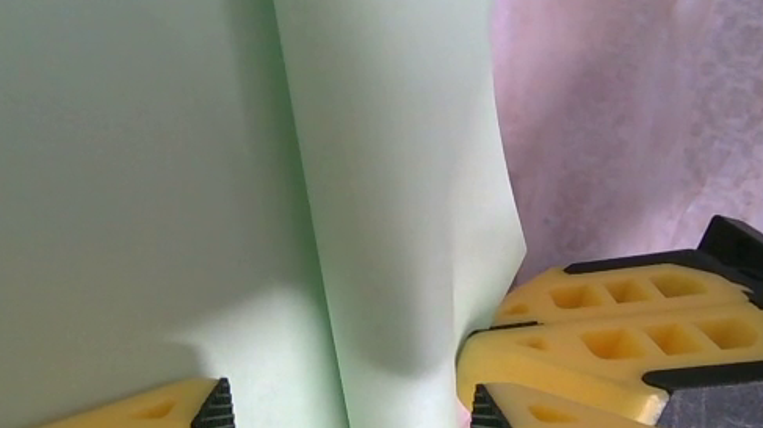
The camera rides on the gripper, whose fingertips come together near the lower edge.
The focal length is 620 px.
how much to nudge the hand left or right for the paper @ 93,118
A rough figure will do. left: 31 millimetres
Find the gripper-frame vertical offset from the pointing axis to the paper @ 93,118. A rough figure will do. up: 47 millimetres
